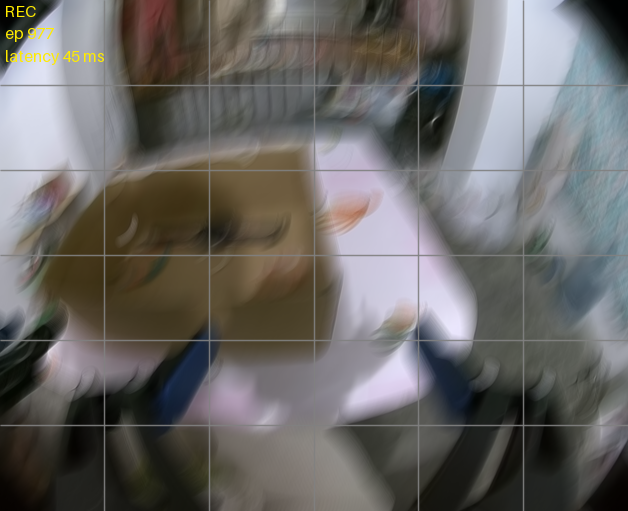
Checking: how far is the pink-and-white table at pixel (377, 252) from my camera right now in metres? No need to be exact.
The pink-and-white table at pixel (377, 252) sits 0.31 meters from the camera.
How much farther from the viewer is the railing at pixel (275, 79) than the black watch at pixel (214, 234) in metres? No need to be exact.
The depth of the railing at pixel (275, 79) exceeds that of the black watch at pixel (214, 234) by 1.42 meters.
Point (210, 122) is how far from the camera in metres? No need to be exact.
The camera sees point (210, 122) at a depth of 1.94 meters.
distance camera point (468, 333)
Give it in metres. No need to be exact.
The camera sees point (468, 333) at a depth of 0.24 meters.
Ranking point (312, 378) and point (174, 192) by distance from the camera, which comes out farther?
Between point (312, 378) and point (174, 192), the one lying at greater depth is point (174, 192).
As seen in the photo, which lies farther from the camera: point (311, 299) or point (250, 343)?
In terms of distance to the camera, between point (311, 299) and point (250, 343) the larger belongs to point (250, 343).
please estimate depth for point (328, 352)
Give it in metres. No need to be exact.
Point (328, 352) has a depth from the camera of 0.22 meters.
